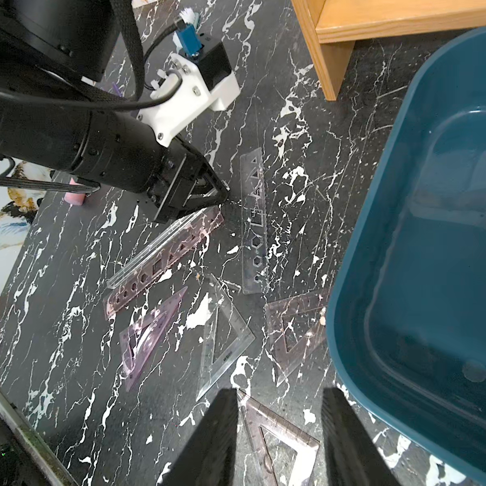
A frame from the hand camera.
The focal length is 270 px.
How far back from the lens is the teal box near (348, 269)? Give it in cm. About 17.8 cm
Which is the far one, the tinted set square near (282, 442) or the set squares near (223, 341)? The set squares
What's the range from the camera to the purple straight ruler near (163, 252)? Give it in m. About 0.353 m
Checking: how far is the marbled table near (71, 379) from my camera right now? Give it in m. About 0.365 m
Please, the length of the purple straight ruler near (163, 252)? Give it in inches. About 8.0 in
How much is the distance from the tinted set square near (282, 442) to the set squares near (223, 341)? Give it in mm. About 101 mm
